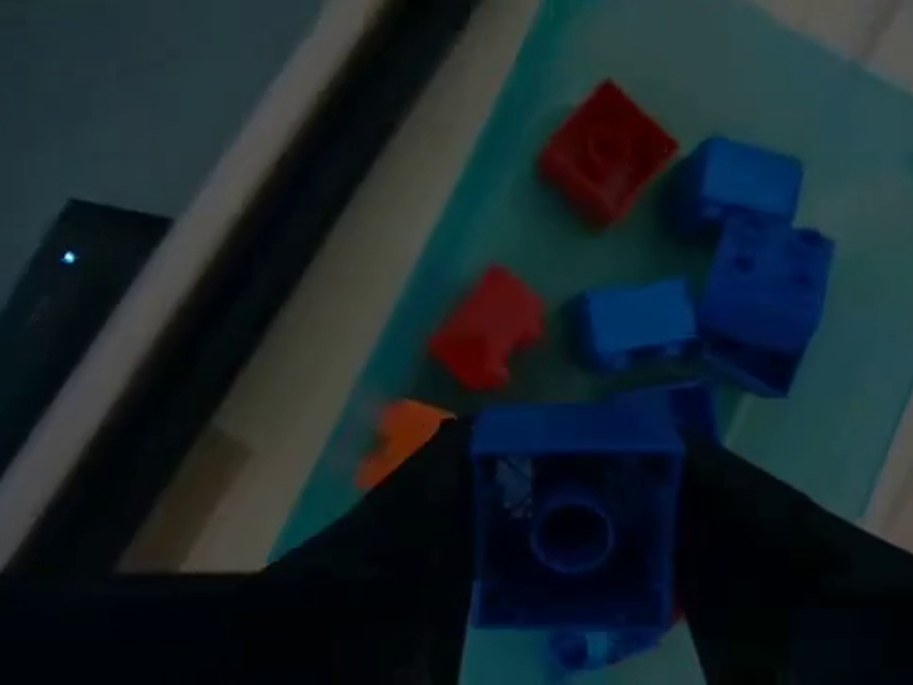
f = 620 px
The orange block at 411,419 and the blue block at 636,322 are 6.9 cm apart.
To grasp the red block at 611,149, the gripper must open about 3.4 cm.
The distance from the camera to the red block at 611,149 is 19.0 cm.
